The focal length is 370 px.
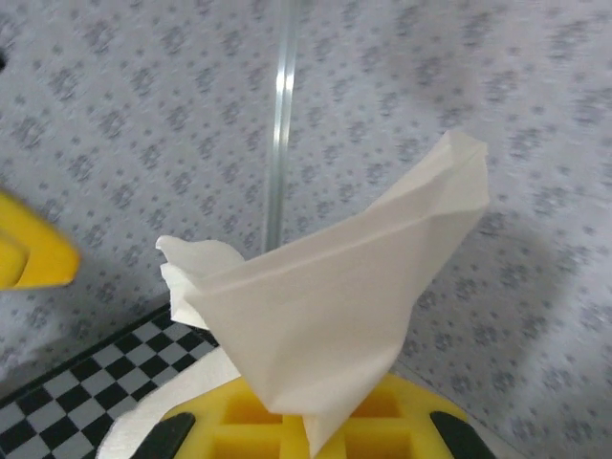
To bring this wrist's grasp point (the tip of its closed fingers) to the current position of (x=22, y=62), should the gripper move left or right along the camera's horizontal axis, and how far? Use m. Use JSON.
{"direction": "left", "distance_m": 0.385}

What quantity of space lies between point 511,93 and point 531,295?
11.97 inches

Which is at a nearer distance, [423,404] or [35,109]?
[423,404]

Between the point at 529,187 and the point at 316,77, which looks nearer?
the point at 529,187

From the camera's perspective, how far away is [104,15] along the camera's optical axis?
0.541 m

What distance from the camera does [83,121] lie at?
58.0 cm

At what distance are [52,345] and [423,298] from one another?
0.715 meters

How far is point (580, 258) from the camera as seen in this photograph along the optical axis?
1.672 feet

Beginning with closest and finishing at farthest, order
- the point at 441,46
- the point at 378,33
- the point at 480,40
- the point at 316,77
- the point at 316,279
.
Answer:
1. the point at 316,279
2. the point at 480,40
3. the point at 441,46
4. the point at 378,33
5. the point at 316,77

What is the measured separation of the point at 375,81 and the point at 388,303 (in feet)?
2.186

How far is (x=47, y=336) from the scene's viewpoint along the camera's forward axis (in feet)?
2.254

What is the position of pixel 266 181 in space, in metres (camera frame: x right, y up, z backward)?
(-0.099, 0.118, -0.907)

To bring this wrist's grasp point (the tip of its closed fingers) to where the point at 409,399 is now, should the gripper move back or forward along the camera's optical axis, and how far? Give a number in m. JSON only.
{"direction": "back", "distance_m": 0.024}

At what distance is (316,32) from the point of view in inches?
28.31

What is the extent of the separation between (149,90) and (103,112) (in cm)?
8.4

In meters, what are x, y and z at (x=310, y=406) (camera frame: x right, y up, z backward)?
(0.000, -0.029, -0.061)

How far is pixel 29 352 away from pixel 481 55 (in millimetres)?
906

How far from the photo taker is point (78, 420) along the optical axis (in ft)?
1.857

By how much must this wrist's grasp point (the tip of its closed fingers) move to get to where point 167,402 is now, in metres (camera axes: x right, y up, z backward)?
(-0.049, -0.024, -0.035)

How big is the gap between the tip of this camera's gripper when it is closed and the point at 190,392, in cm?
5.7

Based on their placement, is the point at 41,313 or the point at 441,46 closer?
the point at 441,46

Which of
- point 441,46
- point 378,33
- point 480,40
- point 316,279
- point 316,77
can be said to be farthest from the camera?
point 316,77

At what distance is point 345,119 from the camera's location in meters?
0.731

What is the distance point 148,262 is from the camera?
0.775 m

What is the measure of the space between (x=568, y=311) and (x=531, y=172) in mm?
210

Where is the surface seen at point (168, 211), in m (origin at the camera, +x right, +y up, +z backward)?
(-0.281, 0.037, -0.756)

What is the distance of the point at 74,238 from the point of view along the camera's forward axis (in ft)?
2.117
